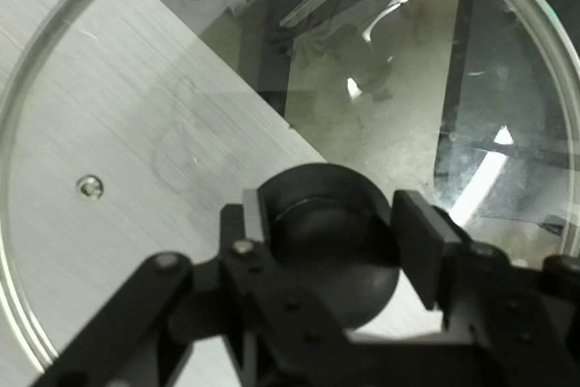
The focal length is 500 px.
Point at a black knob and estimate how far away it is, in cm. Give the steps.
Location: (334, 260)
Edge pixels: (276, 175), (394, 290)
Size in pixels = √((394 − 276)² + (290 − 175)²) = 165 px
Physical size ≈ 5.3 cm
Distance from the camera = focal length × physical size ÷ size in pixels = 500 × 5.3 ÷ 165 = 16.1 cm
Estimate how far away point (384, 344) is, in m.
0.10
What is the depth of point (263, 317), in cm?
9.5
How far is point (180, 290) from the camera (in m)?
0.11
